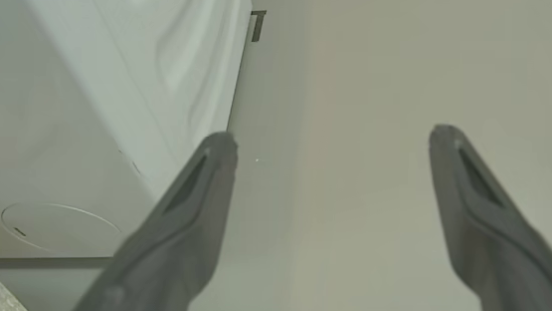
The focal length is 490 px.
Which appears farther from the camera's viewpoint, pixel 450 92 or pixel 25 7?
pixel 450 92

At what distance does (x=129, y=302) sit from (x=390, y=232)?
0.47 m

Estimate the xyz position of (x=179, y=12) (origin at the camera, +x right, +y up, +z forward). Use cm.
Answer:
(-9.0, 13.3, 46.4)

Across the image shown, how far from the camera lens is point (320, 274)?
1.675ft

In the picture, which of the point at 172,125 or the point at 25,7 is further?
the point at 172,125

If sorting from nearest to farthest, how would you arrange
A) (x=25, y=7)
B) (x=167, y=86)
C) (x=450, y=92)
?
1. (x=25, y=7)
2. (x=167, y=86)
3. (x=450, y=92)

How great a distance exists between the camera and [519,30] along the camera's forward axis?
66.9cm

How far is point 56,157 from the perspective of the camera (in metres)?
0.39

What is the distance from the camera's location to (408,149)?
1.906 ft

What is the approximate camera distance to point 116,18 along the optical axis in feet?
1.15

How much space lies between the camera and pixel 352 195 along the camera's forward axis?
55.7 centimetres

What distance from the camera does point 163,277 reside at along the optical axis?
83mm

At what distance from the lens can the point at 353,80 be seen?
66.4 cm

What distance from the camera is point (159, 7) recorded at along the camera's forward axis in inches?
16.61

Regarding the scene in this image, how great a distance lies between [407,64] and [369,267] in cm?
29.8

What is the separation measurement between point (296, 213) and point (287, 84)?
20.2cm

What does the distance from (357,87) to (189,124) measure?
258mm

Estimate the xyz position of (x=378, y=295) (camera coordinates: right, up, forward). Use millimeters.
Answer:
(99, -132, 487)

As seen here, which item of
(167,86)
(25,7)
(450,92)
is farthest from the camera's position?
(450,92)

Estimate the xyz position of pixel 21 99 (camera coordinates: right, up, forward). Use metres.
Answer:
(-0.163, 0.037, 0.339)

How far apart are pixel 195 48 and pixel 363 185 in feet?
0.77

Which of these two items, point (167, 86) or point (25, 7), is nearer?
point (25, 7)

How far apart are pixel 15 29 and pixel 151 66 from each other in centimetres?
13.0
